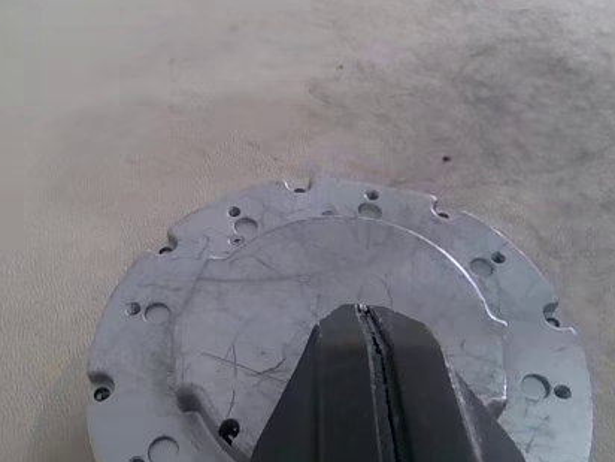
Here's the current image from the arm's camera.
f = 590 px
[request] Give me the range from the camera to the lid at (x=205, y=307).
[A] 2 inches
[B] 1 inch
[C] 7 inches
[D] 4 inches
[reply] D
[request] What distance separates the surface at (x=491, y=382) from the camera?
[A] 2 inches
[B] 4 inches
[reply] B
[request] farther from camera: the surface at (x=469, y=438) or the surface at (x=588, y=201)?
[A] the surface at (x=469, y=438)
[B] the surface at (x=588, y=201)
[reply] B
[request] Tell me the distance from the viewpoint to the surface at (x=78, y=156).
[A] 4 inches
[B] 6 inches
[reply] B
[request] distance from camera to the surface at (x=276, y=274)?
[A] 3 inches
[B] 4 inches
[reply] B
